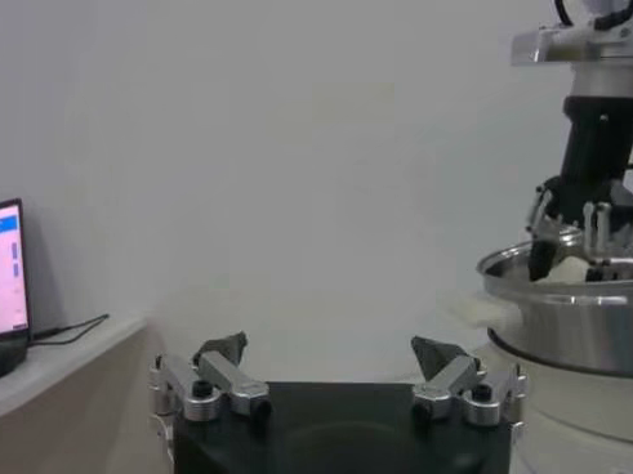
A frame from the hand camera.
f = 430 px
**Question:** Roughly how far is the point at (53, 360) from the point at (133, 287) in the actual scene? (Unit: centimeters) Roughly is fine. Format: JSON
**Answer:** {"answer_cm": 21}

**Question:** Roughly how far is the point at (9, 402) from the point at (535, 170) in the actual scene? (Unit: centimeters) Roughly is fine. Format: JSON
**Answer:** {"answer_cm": 79}

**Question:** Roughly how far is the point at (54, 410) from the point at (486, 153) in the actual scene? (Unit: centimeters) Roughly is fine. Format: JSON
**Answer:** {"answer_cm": 91}

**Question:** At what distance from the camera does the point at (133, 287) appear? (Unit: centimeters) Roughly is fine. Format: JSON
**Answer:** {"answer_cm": 77}

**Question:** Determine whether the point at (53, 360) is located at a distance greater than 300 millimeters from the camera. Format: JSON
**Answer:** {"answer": true}

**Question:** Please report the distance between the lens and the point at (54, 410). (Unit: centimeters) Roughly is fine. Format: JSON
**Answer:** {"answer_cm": 79}

